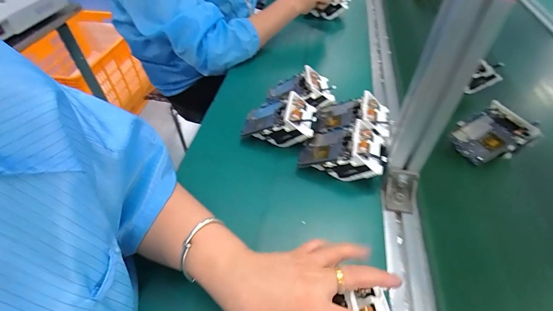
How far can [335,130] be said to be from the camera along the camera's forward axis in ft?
1.446

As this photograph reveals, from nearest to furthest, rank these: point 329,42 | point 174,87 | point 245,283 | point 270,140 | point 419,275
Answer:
1. point 245,283
2. point 419,275
3. point 270,140
4. point 329,42
5. point 174,87

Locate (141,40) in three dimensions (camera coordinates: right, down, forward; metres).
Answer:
(-0.357, -0.304, 0.766)

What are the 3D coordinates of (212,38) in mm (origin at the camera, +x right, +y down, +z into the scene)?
(-135, -246, 611)

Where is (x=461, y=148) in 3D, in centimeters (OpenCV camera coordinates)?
(28.3, -1.0, 44.3)

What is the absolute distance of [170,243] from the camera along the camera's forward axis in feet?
0.935

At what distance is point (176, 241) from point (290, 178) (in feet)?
0.644

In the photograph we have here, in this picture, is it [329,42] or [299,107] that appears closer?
[299,107]

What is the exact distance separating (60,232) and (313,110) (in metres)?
0.383

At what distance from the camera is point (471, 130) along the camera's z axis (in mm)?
447

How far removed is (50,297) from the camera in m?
0.164

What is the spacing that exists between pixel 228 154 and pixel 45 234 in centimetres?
33.3

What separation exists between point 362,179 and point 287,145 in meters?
0.126

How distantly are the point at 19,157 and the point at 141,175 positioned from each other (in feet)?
0.452

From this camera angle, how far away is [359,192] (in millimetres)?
406

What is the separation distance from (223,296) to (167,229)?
86 mm

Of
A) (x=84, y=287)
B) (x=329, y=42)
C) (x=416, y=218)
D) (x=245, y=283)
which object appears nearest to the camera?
(x=84, y=287)

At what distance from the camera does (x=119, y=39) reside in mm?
1590

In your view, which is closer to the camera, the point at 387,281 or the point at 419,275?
the point at 387,281

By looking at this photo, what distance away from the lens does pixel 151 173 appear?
0.303m

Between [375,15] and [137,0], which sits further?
[375,15]

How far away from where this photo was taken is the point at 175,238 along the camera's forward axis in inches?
11.15

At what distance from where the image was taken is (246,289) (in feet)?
0.802
